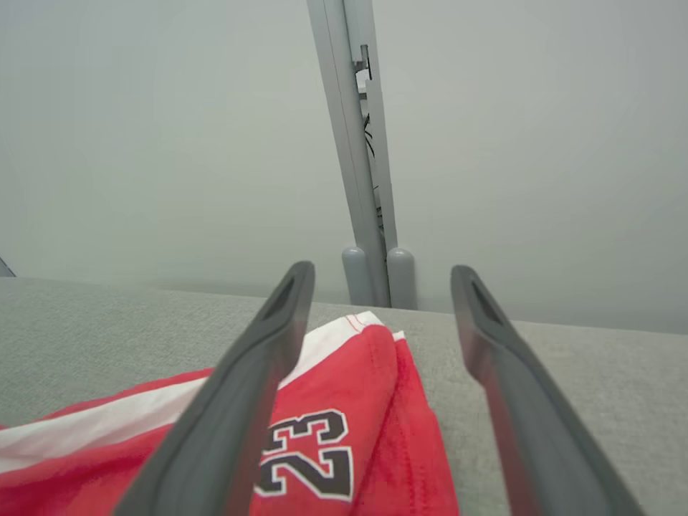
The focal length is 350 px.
Input: Please report the distance between the lens and the spot at pixel <282, 117>. No need to be exact. Answer in a sentence.
Output: The spot at pixel <282, 117> appears at a camera distance of 43 cm.
Input: What's the camera's distance to the spot at pixel <289, 70>? No need to be exact. Answer in a sentence.
Output: The camera is separated from the spot at pixel <289, 70> by 39 cm.
Input: Tell me how far into the scene the spot at pixel <12, 353> sits, measured from the camera. No need to be exact. Answer in a sentence.
Output: The spot at pixel <12, 353> lies at roughly 27 cm from the camera.
Input: the spot at pixel <668, 309> further than 30 cm from cam
Return a boolean.
Output: true
Input: The spot at pixel <20, 47> is how far from the spot at pixel <162, 84>? No need to be exact. Answer in a sentence.
Output: The distance from the spot at pixel <162, 84> to the spot at pixel <20, 47> is 23 cm.
Input: From the camera, how far is the spot at pixel <20, 47>? No need to be exact. Answer in a sentence.
Output: The spot at pixel <20, 47> sits 50 cm from the camera.
Input: What is the distance between the camera and the spot at pixel <162, 84>? No need to be exact. Answer in a sentence.
Output: The distance between the camera and the spot at pixel <162, 84> comes out to 46 cm.
Input: Give me the depth of the spot at pixel <229, 191>. No need to be exact. Answer in a sentence.
Output: The estimated depth of the spot at pixel <229, 191> from the camera is 52 cm.
